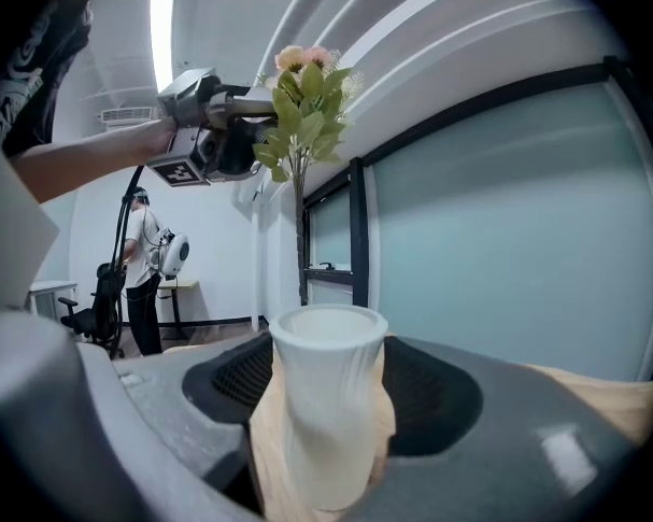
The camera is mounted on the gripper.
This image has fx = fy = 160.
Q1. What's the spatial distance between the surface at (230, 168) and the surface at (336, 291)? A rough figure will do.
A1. 1.4m

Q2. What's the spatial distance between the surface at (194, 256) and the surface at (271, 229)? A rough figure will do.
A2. 1.3m

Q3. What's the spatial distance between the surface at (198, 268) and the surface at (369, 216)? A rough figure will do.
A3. 2.5m

